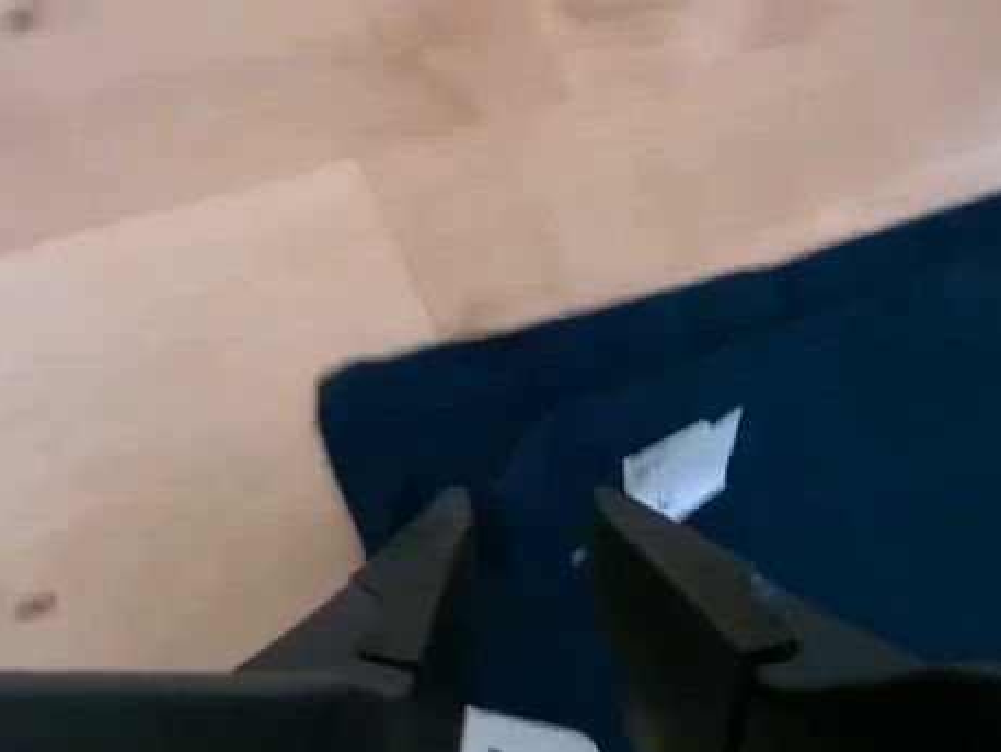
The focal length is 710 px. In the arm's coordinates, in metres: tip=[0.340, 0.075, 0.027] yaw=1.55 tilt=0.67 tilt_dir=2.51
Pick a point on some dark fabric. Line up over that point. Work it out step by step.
Dark fabric: at (938, 500)
Going straight down, the gripper lands at: (441, 529)
Offset right in the image ≈ 0.144 m
Offset up in the image ≈ 0.007 m
Image right, in the arm's axes = (cos(yaw), sin(yaw)) = (cos(1.55), sin(1.55)) = (0.021, 1.000)
Image up, in the arm's axes = (-sin(yaw), cos(yaw)) = (-1.000, 0.021)
Move = offset right × image right + offset up × image up = 0.144 × (0.021, 1.000) + 0.007 × (-1.000, 0.021) = (-0.004, 0.144) m
Goal = tip + move = (0.340, 0.075) + (-0.004, 0.144) = (0.336, 0.219) m
Length of the move = √((-0.004)² + 0.144²) = 0.144 m
Lined up before the move (within 0.02 m)? 0.144 ≥ 0.02, so no
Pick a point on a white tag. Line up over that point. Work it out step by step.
White tag: at (675, 470)
Going straight down, the gripper lands at: (441, 529)
Offset right in the image ≈ 0.056 m
Offset up in the image ≈ 0.013 m
Image right, in the arm's axes = (cos(yaw), sin(yaw)) = (cos(1.55), sin(1.55)) = (0.021, 1.000)
Image up, in the arm's axes = (-sin(yaw), cos(yaw)) = (-1.000, 0.021)
Move = offset right × image right + offset up × image up = 0.056 × (0.021, 1.000) + 0.013 × (-1.000, 0.021) = (-0.012, 0.056) m
Goal = tip + move = (0.340, 0.075) + (-0.012, 0.056) = (0.328, 0.131) m
Length of the move = √((-0.012)² + 0.056²) = 0.057 m
Lined up before the move (within 0.02 m)? 0.057 ≥ 0.02, so no
